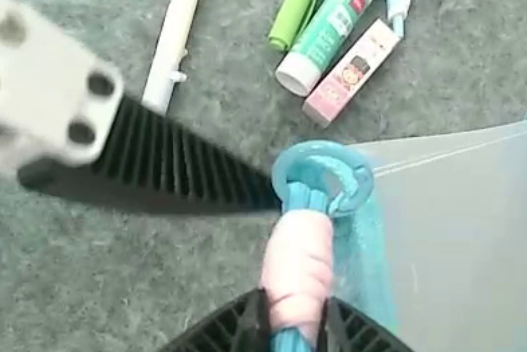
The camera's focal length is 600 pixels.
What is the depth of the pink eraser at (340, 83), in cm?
31.3
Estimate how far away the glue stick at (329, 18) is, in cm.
30.8
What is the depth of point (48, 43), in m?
0.114
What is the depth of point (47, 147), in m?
0.116
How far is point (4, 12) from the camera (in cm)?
10.9
